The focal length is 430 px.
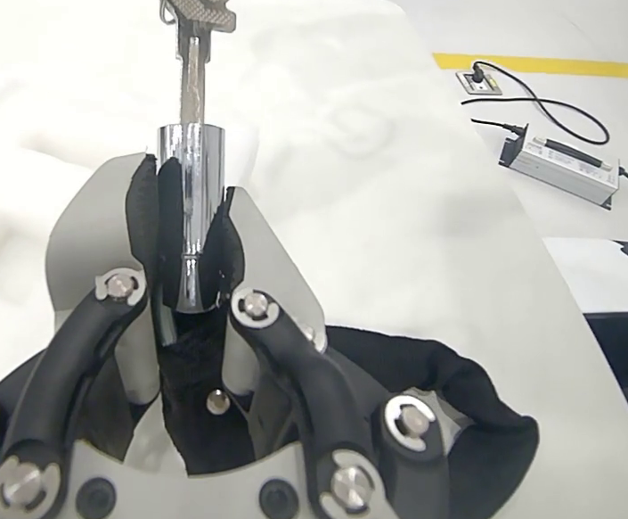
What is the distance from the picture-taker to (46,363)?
69 mm

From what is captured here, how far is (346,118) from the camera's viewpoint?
0.380 m

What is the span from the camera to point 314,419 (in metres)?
0.074

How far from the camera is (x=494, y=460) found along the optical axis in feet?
0.728

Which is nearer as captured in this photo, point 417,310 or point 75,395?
point 75,395

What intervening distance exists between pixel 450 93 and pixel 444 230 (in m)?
0.185

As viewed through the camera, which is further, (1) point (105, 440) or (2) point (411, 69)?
(2) point (411, 69)

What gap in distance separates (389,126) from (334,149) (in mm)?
64

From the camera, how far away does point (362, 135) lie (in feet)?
1.213

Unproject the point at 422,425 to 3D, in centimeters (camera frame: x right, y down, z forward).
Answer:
(1.7, 2.7, 8.1)

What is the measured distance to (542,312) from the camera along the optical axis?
30.2cm

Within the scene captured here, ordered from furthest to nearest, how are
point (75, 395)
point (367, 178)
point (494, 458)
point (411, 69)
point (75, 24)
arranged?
point (411, 69) > point (75, 24) > point (367, 178) > point (494, 458) > point (75, 395)

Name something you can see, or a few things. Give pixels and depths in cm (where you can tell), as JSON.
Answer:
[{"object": "lock", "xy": [193, 150], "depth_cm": 11.1}, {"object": "key", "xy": [199, 7]}]

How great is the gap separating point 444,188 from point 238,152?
167 millimetres

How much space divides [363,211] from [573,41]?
2100 mm

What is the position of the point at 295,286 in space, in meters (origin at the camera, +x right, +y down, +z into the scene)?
(-0.004, 0.006, 0.098)

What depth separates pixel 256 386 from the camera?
0.292ft

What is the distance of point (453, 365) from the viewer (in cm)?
24.4
